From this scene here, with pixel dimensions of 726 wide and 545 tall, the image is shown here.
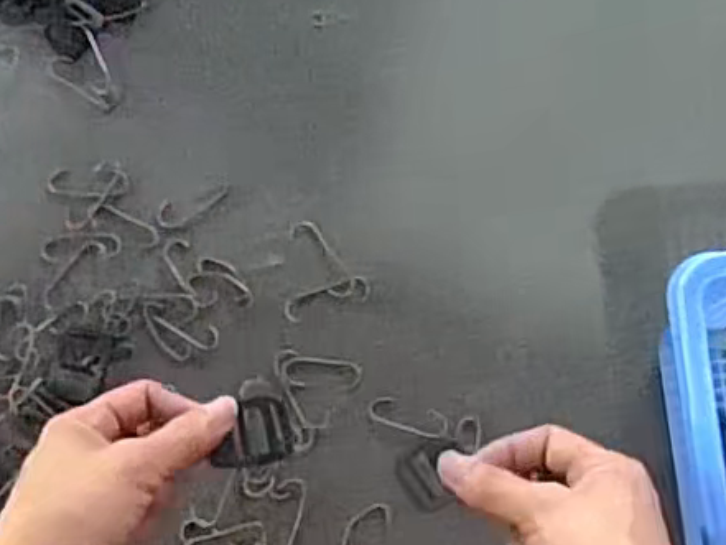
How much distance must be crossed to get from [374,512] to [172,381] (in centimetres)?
12.7

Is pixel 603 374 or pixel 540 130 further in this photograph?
pixel 540 130

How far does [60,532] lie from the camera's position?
0.327 m

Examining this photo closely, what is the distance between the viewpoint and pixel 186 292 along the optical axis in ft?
1.624

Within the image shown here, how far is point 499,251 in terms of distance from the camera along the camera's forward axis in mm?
526

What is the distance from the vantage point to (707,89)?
538 mm

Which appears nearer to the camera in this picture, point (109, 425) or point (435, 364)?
point (109, 425)

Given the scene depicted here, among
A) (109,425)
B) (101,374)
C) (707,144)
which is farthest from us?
(707,144)

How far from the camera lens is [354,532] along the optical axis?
18.77 inches

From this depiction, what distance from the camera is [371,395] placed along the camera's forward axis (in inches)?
19.21

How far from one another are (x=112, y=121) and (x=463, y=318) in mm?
224

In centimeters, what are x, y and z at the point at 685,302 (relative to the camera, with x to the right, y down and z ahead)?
(14.0, 1.3, 40.7)

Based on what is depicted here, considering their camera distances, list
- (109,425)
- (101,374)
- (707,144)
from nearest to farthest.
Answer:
(109,425) → (101,374) → (707,144)

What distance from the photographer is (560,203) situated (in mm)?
533

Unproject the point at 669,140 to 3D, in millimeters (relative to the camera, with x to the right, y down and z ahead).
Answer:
(174, -75, 534)

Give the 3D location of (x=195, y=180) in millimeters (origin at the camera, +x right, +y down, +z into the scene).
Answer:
(-93, -51, 505)

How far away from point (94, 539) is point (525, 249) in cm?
29.2

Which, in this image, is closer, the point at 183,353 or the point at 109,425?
the point at 109,425

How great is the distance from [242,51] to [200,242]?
4.45 inches

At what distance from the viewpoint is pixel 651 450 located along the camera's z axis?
48.0cm

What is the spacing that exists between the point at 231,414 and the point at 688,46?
34.5 centimetres

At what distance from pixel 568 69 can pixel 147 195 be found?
256mm

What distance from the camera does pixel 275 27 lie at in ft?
1.724
